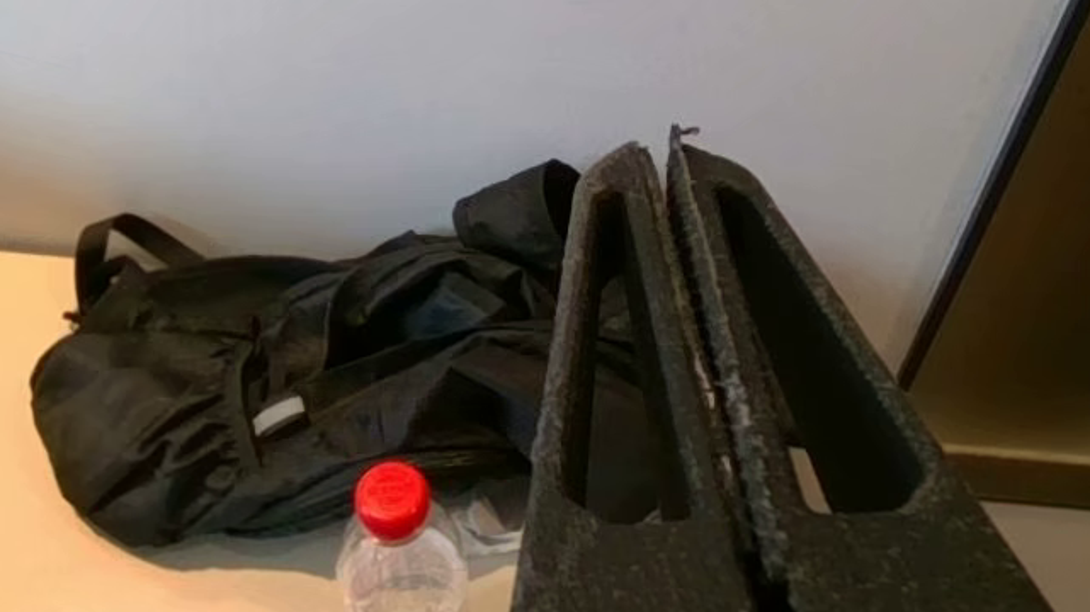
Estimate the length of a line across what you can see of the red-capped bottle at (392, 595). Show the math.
Actual span ~ 6.1 cm
Edges: (344, 605), (468, 581)
Apparent span = sqrt((468 - 344)**2 + (605 - 581)**2) = 126 px
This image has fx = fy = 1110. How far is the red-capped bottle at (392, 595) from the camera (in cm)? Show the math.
Depth = focal length * actual span / apparent span = 1110 * 6.1 / 126 = 53.7 cm
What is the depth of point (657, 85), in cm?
70.7
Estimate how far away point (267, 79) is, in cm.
73.9
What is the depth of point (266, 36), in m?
0.712
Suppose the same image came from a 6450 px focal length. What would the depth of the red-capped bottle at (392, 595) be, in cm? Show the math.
Depth = focal length * actual span / apparent span = 6450 * 6.1 / 126 = 312.3 cm
